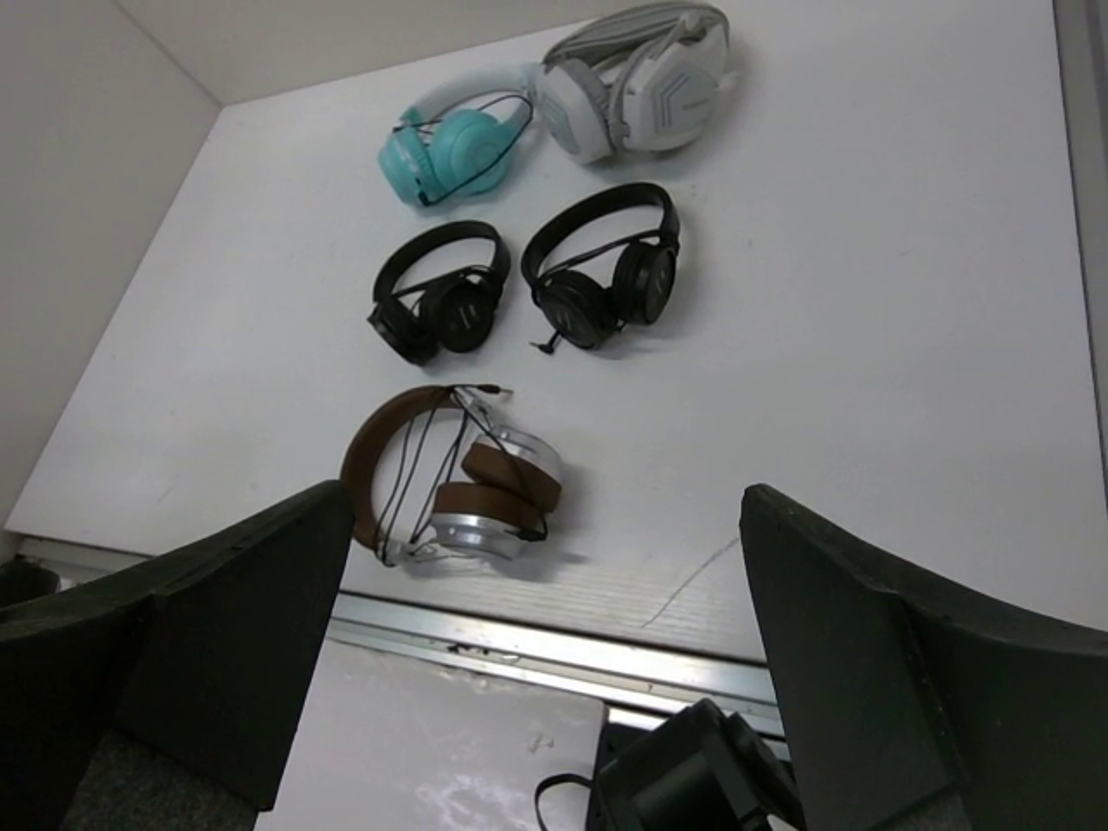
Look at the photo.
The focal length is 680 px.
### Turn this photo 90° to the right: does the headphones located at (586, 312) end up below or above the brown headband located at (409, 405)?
below

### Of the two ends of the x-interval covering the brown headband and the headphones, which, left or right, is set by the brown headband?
left

